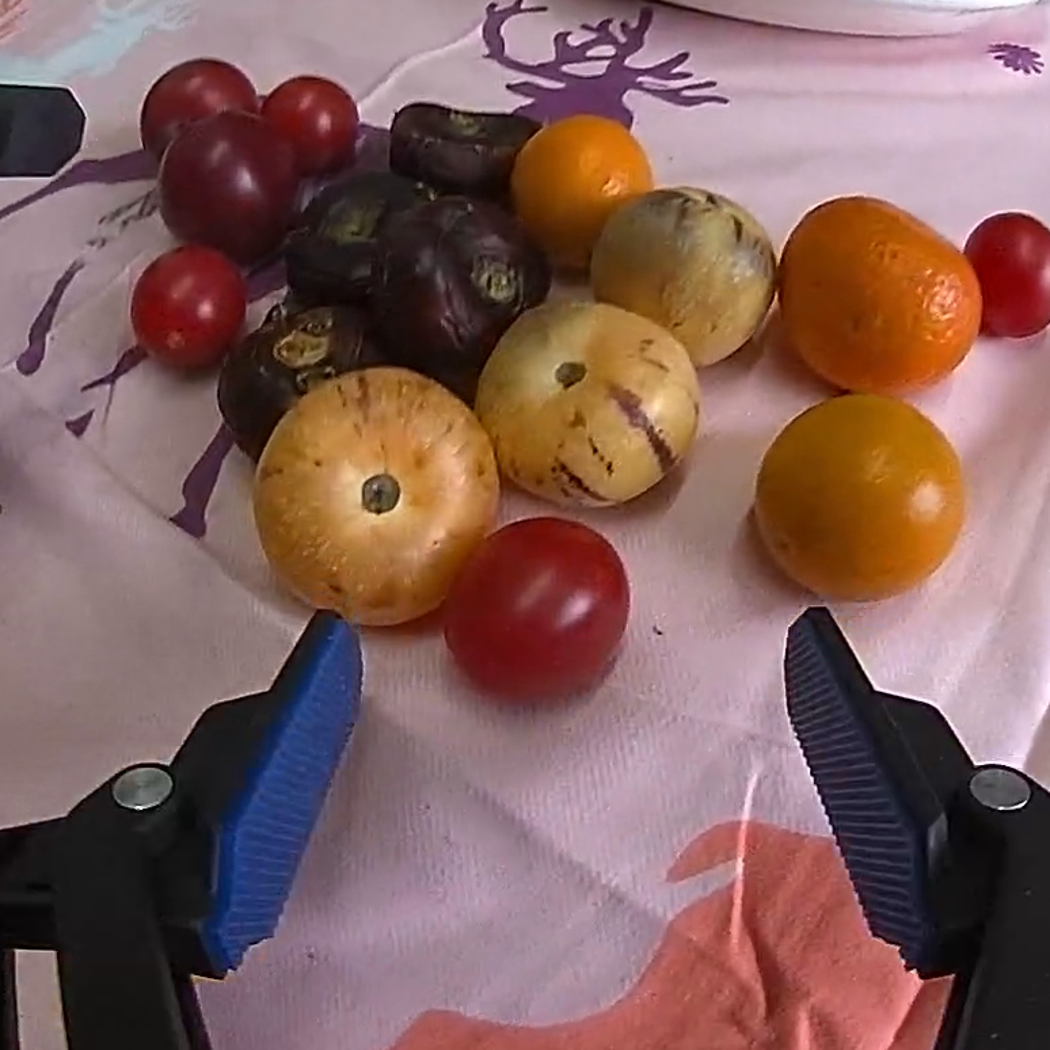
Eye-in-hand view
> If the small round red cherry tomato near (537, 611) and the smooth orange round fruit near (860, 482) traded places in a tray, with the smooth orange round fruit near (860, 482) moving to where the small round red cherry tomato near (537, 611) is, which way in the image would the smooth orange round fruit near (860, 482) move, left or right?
left
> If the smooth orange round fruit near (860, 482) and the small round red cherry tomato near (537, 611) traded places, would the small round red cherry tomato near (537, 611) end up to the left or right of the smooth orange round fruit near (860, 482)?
right
